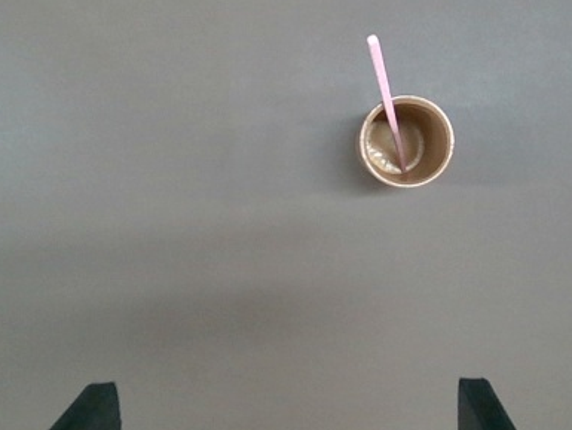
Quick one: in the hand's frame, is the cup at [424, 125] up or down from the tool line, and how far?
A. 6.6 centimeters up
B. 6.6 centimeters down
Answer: A
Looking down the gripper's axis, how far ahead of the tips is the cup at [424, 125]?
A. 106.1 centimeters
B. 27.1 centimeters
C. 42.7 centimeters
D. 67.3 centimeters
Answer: C
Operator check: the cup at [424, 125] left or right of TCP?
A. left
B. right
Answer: B
